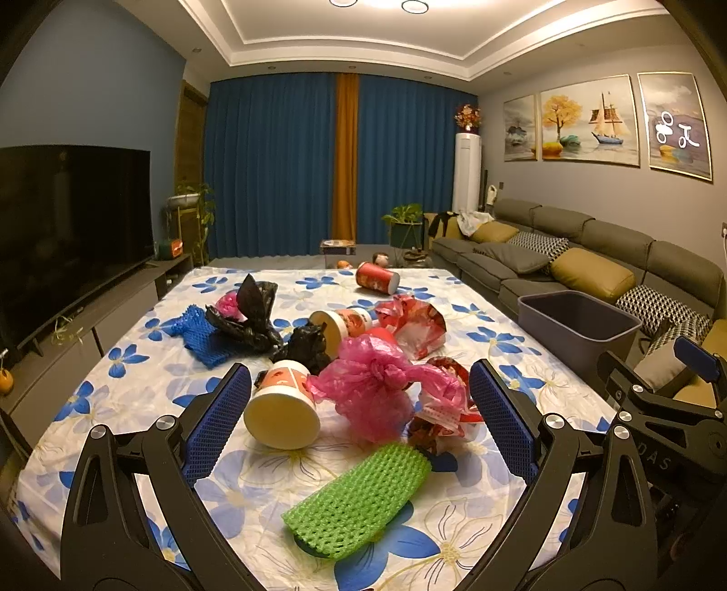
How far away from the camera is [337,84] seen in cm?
285.7

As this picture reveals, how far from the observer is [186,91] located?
6.745 ft

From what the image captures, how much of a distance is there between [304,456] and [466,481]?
6.39 inches

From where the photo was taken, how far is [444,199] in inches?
141.61

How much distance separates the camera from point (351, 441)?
0.261 metres

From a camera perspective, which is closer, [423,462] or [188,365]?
[423,462]

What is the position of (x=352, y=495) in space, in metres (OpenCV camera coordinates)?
(-0.005, 0.159, 0.171)

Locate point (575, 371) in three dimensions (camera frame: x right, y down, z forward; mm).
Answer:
(362, 137, 346)

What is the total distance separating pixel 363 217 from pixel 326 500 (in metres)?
3.536

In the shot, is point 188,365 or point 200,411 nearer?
point 200,411

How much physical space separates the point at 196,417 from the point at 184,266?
242.9 centimetres

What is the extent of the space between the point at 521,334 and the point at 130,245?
86.05 inches

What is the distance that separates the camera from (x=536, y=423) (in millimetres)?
65

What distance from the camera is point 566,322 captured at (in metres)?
0.553

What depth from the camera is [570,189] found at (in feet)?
6.251

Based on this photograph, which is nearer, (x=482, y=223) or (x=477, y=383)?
(x=477, y=383)

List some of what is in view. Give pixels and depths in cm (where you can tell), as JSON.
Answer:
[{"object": "TV", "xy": [68, 227]}, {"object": "blue net", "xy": [200, 334]}, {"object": "pink plastic bag", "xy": [377, 387], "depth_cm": 23.8}, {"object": "tipped paper cup", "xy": [284, 407], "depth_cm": 22.9}, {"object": "green foam net", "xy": [359, 498]}, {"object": "flowered tablecloth", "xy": [136, 396], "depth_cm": 26.7}]

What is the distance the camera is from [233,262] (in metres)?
3.237
